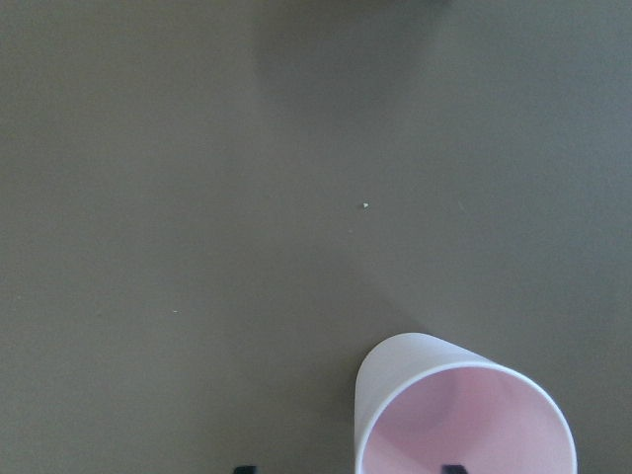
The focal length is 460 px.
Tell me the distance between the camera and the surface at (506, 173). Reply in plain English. From where the picture was taken, the surface at (506, 173) is about 9.2 inches away.
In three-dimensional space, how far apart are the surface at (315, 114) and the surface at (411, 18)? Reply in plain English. Going straight from the surface at (315, 114) to the surface at (411, 18) covers 2.7 inches.
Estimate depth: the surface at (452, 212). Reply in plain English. The distance between the lens and the surface at (452, 212) is 9.2 inches.
